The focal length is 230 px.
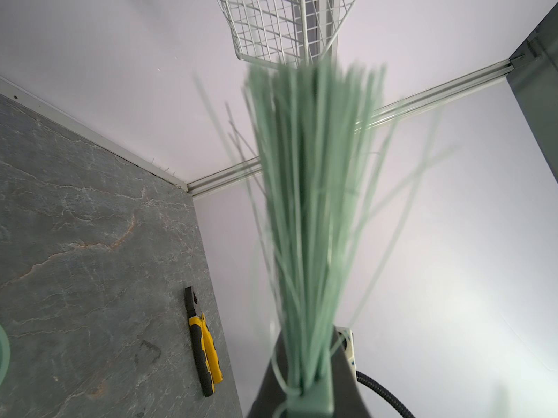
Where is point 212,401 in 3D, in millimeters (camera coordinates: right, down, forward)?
(-116, 323, 440)

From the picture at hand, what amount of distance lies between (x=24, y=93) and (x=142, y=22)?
159mm

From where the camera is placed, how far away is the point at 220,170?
68.2cm

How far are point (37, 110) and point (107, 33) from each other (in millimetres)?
123

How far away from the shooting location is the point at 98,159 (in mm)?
380

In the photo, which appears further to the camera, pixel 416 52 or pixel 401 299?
pixel 401 299

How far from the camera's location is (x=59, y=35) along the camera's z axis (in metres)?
0.28

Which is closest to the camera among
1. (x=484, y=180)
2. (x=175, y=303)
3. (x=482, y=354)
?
(x=175, y=303)

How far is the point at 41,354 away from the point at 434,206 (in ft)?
2.43

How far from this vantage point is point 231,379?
52.9 centimetres

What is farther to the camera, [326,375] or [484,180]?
[484,180]

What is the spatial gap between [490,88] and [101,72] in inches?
35.63

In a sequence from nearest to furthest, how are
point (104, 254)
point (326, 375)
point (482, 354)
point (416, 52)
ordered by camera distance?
point (326, 375), point (104, 254), point (416, 52), point (482, 354)

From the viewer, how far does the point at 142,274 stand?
385 millimetres

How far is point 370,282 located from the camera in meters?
0.60

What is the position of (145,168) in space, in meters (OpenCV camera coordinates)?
(-0.268, -0.079, 0.508)

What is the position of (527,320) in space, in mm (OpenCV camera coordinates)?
(610, 257, 521)

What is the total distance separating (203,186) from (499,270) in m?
0.81

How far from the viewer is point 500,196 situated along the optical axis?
0.57 m

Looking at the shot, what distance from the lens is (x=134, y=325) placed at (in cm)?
34.0

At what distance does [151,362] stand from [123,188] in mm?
251

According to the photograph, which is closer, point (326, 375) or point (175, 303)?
point (326, 375)

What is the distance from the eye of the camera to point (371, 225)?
61.8 centimetres
